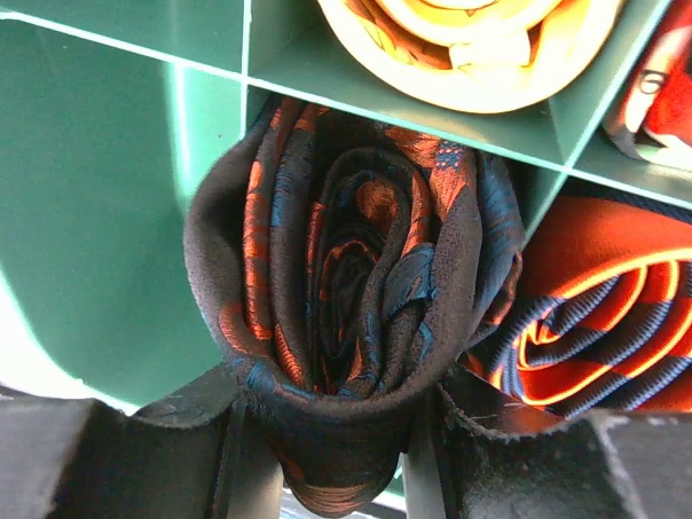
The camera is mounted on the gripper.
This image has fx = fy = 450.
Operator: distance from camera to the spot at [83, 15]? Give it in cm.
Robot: 8.5 centimeters
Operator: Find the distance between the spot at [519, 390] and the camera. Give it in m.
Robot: 0.122 meters
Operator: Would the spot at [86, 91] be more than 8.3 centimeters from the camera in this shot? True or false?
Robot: true
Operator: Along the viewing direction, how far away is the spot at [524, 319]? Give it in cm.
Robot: 8.9 centimeters
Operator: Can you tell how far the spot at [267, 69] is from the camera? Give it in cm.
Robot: 8.2 centimeters
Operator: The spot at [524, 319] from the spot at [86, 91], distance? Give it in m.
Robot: 0.125 meters
